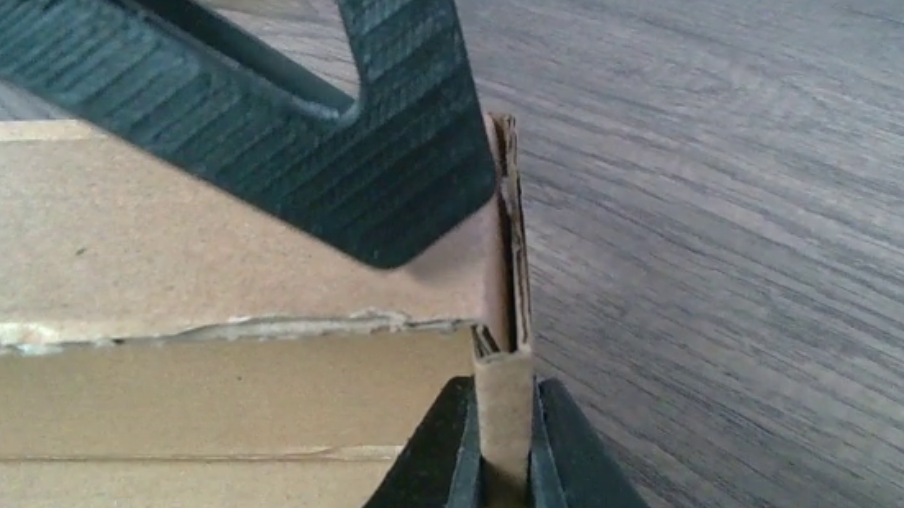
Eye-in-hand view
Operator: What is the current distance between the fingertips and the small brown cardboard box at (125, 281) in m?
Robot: 0.055 metres
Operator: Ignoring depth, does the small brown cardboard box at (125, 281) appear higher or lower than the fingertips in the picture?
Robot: higher
